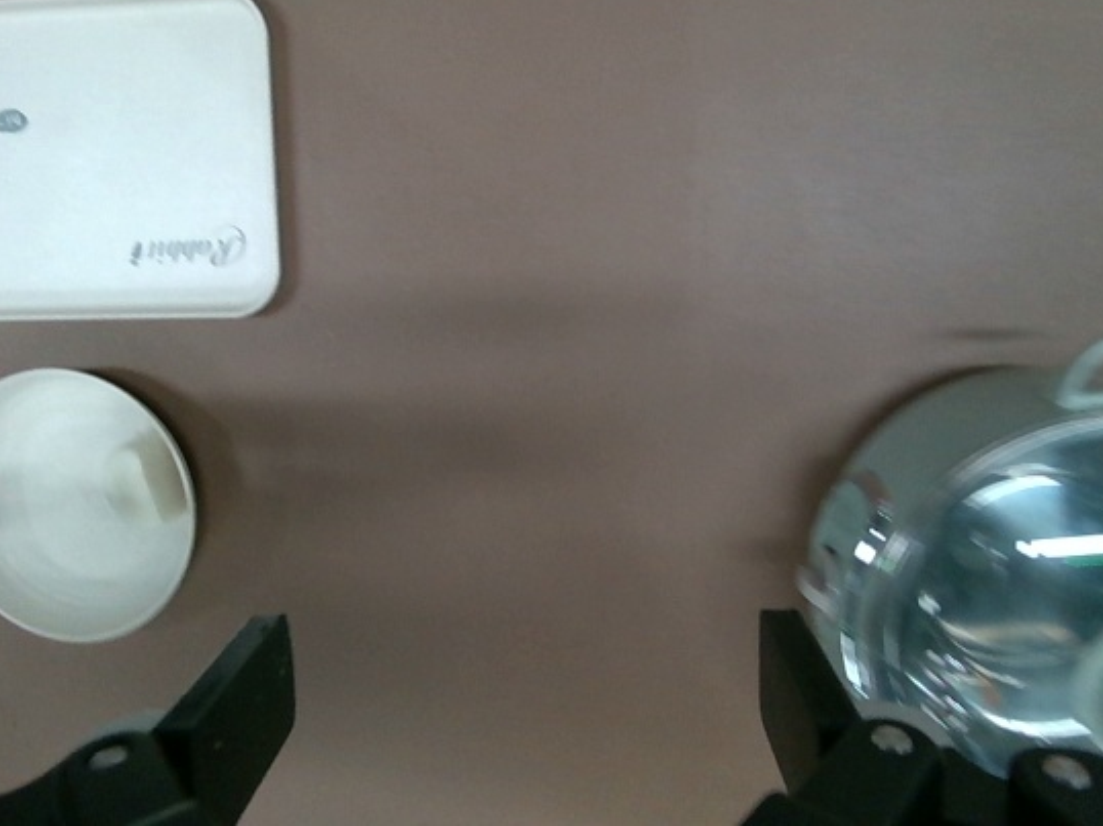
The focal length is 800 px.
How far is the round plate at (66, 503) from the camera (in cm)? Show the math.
Physical span ≈ 19.8 cm
Edge pixels: (65, 372), (65, 640)
Apparent span = 640 - 372 = 268 px
Distance = focal length × physical span / apparent span = 800 × 19.8 / 268 = 59.1 cm
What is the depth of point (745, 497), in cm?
51.8
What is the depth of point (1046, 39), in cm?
46.8
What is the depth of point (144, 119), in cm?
54.3
